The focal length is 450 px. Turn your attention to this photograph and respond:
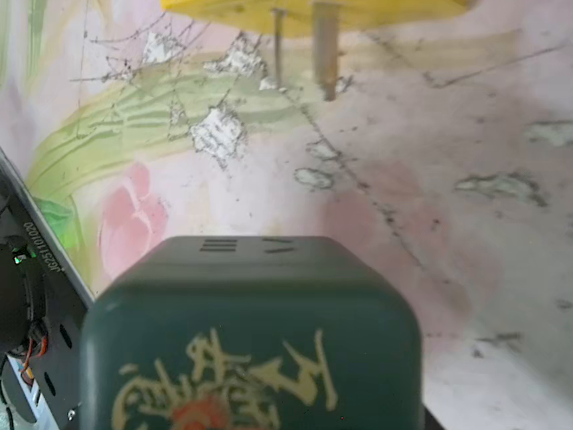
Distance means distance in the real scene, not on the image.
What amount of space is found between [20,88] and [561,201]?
304 millimetres

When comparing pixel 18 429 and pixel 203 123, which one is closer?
pixel 203 123

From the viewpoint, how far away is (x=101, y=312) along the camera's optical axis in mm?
67

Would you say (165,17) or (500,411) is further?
(165,17)

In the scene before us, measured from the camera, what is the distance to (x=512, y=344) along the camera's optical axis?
129 millimetres

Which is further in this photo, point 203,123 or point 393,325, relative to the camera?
point 203,123

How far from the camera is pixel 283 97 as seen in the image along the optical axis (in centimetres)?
15.9

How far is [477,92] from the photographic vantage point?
0.404 ft

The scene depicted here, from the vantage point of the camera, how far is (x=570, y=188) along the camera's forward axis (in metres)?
0.115

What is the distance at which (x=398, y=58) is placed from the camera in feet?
0.438

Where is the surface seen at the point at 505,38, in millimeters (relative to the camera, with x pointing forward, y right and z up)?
(117, 56, 43)

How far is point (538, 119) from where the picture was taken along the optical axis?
0.382 ft

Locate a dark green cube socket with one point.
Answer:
[247, 366]

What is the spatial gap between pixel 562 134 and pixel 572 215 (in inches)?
0.72

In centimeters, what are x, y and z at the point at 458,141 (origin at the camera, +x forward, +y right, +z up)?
(12.8, 4.7, 2.0)

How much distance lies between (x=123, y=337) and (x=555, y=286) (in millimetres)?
106

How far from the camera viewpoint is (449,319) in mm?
137

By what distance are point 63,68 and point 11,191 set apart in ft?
0.332
